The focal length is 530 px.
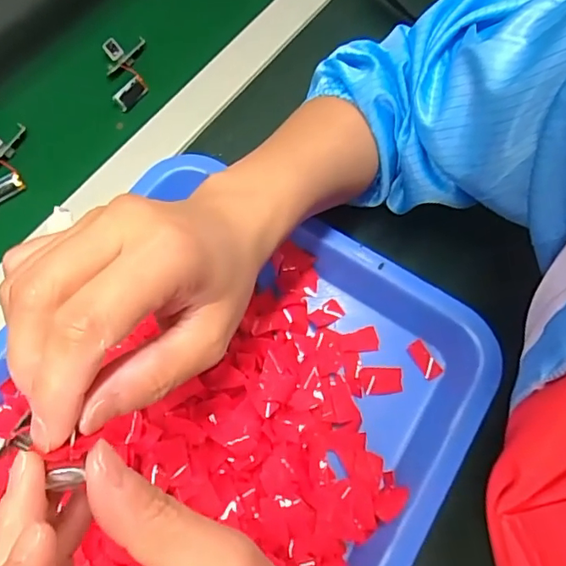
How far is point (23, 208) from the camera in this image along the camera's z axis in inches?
59.73

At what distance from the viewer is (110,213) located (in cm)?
17.6

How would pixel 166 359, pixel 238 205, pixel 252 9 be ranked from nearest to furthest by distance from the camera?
pixel 166 359, pixel 238 205, pixel 252 9

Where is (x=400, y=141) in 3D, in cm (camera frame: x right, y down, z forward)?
(7.0, -8.6, 31.9)

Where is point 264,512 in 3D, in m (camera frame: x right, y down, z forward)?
(-0.011, 0.126, 0.300)

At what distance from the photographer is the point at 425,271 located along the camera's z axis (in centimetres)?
38.7

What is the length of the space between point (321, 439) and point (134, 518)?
18.2 cm

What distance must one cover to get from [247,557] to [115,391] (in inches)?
2.54

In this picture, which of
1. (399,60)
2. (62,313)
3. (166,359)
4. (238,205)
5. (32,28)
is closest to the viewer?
(62,313)

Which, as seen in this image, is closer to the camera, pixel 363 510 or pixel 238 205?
pixel 238 205

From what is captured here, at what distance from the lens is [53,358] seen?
15.0 centimetres

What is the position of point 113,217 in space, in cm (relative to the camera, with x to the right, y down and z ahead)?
(-5.8, -2.3, 17.4)

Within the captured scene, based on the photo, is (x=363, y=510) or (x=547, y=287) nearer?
(x=547, y=287)

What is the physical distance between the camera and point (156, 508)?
0.526 ft

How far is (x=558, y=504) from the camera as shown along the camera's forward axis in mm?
237

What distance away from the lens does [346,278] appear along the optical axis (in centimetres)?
36.2

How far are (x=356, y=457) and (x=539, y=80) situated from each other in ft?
0.735

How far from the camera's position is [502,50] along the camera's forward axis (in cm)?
26.7

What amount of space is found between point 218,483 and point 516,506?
0.151m

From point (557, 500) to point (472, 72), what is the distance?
0.677 feet

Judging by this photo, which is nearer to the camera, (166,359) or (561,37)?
(166,359)

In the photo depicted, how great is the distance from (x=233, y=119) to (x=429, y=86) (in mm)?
178

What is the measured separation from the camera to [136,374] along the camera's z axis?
6.80 inches
